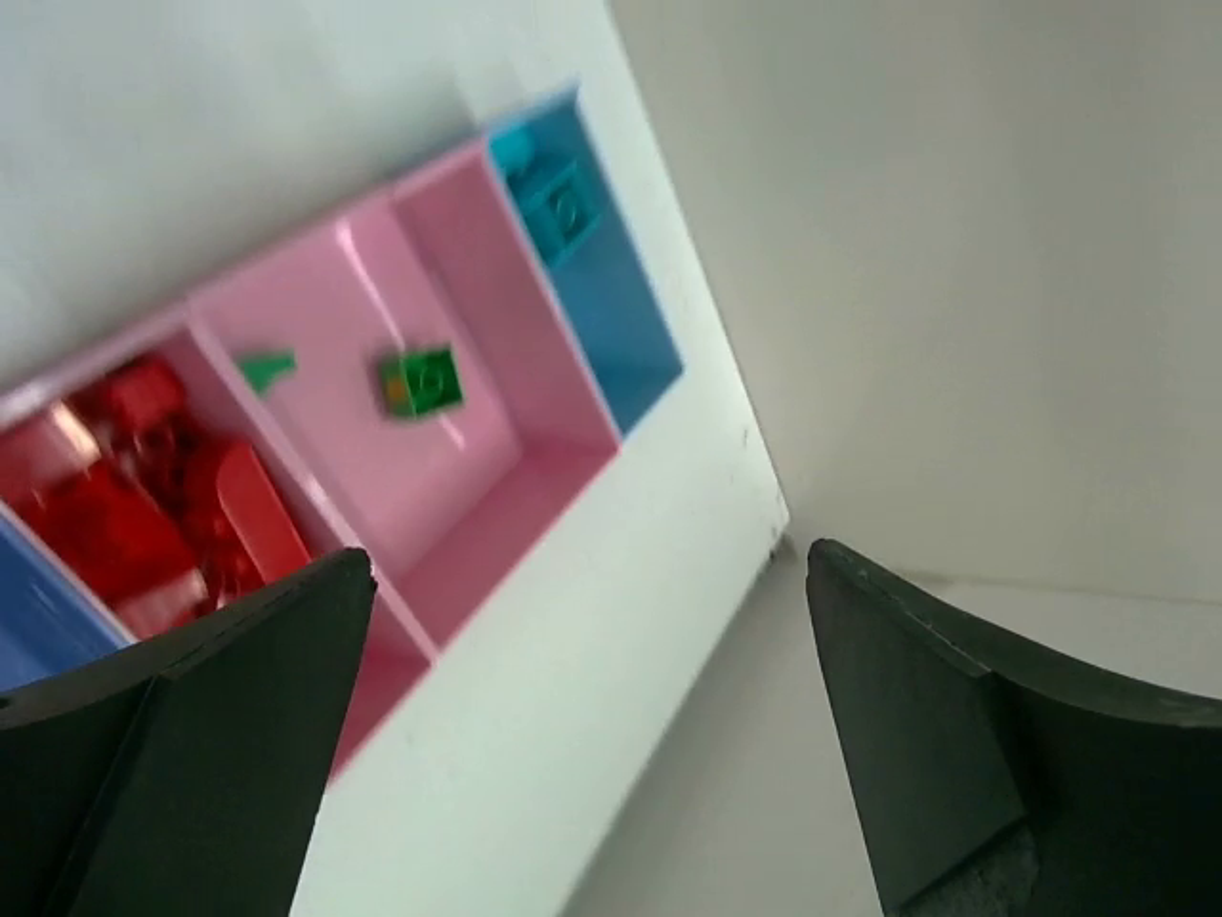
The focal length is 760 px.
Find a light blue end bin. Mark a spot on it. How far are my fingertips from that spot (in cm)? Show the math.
Where the fingertips would meet: at (588, 561), depth ≈ 14.9 cm
Light blue end bin: at (621, 316), depth ≈ 44.1 cm
Forward = object depth − fingertip depth = 44.1 − 14.9 = 29.2 cm
Right of the fingertips ≈ 0.9 cm
Down from the fingertips ≈ -10.5 cm
Total distance = √(forward² + right² + down²) = √(29.2² + 0.9² + (-10.5)²) = 31.0 cm
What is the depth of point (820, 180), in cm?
49.1
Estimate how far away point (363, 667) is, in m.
0.319
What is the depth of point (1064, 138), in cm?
40.1
